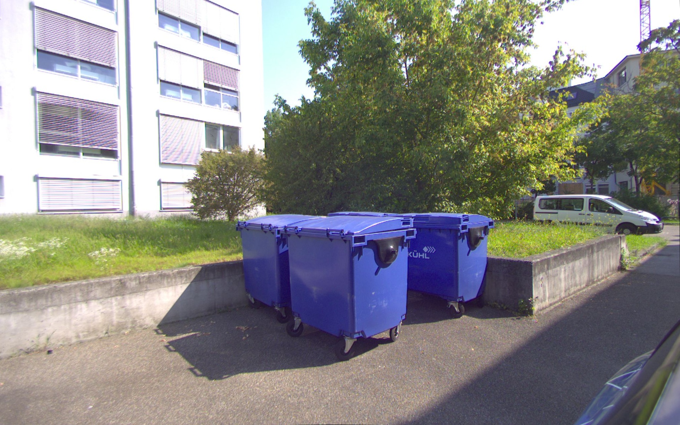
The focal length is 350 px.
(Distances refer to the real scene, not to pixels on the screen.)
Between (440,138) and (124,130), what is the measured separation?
13.6 meters

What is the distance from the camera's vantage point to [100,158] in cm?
1469

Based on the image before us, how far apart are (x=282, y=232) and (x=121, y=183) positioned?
14.1 m

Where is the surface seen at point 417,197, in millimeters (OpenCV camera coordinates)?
(2175, -276, 9292)

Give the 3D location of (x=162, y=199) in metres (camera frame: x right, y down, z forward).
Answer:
(-8.06, -0.41, 16.39)

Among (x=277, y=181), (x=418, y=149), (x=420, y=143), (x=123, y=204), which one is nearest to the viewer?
(x=418, y=149)

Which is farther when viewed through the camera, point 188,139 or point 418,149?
point 188,139

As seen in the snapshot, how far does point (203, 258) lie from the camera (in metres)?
5.54

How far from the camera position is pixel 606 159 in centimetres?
2916

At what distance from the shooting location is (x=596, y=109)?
795 centimetres

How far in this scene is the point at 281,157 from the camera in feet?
34.2

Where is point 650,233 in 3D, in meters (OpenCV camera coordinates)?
(12.50, 0.96, 13.94)

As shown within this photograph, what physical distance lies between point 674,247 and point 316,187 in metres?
11.9

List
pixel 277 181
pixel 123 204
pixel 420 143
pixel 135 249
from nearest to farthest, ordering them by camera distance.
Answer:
1. pixel 135 249
2. pixel 420 143
3. pixel 277 181
4. pixel 123 204

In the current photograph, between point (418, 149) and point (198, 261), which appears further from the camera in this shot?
point (418, 149)

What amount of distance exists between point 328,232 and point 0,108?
50.0ft

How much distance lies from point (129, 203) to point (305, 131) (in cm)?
1052

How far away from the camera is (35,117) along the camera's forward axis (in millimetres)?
13180

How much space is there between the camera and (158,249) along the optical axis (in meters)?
6.21

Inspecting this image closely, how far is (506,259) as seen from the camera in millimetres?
4925

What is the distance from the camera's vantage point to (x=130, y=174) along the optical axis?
1543 cm

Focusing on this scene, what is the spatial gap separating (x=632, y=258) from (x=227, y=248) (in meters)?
9.15
